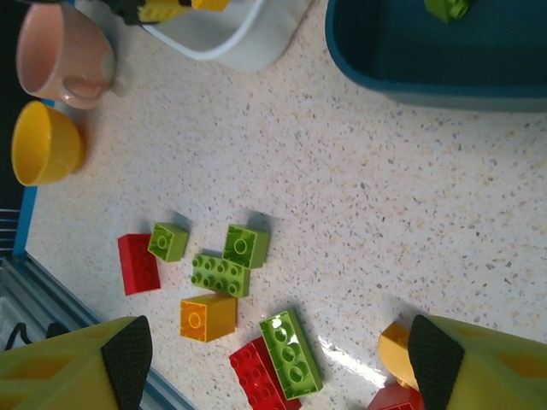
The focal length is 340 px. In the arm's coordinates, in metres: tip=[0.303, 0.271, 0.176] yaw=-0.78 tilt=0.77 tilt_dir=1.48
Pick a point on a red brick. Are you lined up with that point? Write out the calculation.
Red brick: at (261, 380)
Where the gripper would land if it went straight down: (404, 277)
Gap right in the picture ≈ -0.111 m
Gap up in the picture ≈ -0.084 m
Picture right, in the arm's axes = (cos(yaw), sin(yaw)) = (cos(-0.78), sin(-0.78)) = (0.711, -0.703)
Picture up, in the arm's axes = (-sin(yaw), cos(yaw)) = (0.703, 0.711)
Move = gap right * picture right + gap up * picture up = -0.111 * (0.711, -0.703) + (-0.084) * (0.703, 0.711) = (-0.138, 0.018) m
Target = tip + move = (0.303, 0.271) + (-0.138, 0.018) = (0.165, 0.289) m
Distance to move = sqrt((-0.138)^2 + 0.018^2) = 0.139 m
Lined up (within 0.02 m)? 0.139 >= 0.02, so no
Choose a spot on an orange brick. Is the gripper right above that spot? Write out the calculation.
Orange brick: at (208, 317)
Where the gripper would land if it went straight down: (404, 277)
Gap right in the picture ≈ -0.149 m
Gap up in the picture ≈ -0.035 m
Picture right, in the arm's axes = (cos(yaw), sin(yaw)) = (cos(-0.78), sin(-0.78)) = (0.711, -0.703)
Picture up, in the arm's axes = (-sin(yaw), cos(yaw)) = (0.703, 0.711)
Move = gap right * picture right + gap up * picture up = -0.149 * (0.711, -0.703) + (-0.035) * (0.703, 0.711) = (-0.131, 0.080) m
Target = tip + move = (0.303, 0.271) + (-0.131, 0.080) = (0.172, 0.351) m
Distance to move = sqrt((-0.131)^2 + 0.080^2) = 0.153 m
Lined up (within 0.02 m)? 0.153 >= 0.02, so no
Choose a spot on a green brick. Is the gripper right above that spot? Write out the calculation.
Green brick: at (292, 353)
Where the gripper would land if it went straight down: (404, 277)
Gap right in the picture ≈ -0.086 m
Gap up in the picture ≈ -0.061 m
Picture right, in the arm's axes = (cos(yaw), sin(yaw)) = (cos(-0.78), sin(-0.78)) = (0.711, -0.703)
Picture up, in the arm's axes = (-sin(yaw), cos(yaw)) = (0.703, 0.711)
Move = gap right * picture right + gap up * picture up = -0.086 * (0.711, -0.703) + (-0.061) * (0.703, 0.711) = (-0.104, 0.017) m
Target = tip + move = (0.303, 0.271) + (-0.104, 0.017) = (0.199, 0.288) m
Distance to move = sqrt((-0.104)^2 + 0.017^2) = 0.105 m
Lined up (within 0.02 m)? 0.105 >= 0.02, so no
